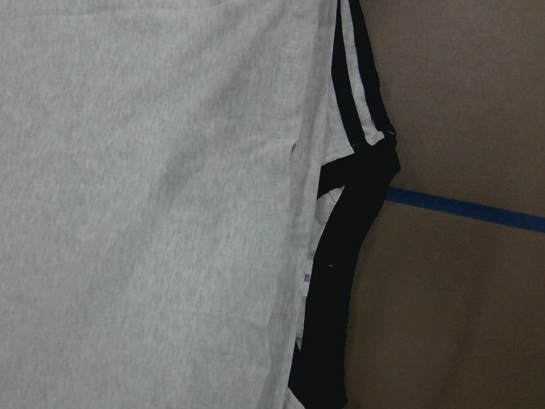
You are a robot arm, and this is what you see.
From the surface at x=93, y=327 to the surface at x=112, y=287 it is 33 mm.
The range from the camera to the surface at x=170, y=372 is 279 mm.
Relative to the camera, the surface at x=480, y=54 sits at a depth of 268 mm.
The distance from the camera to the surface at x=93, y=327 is 289 mm.
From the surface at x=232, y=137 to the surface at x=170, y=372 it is 174 mm.
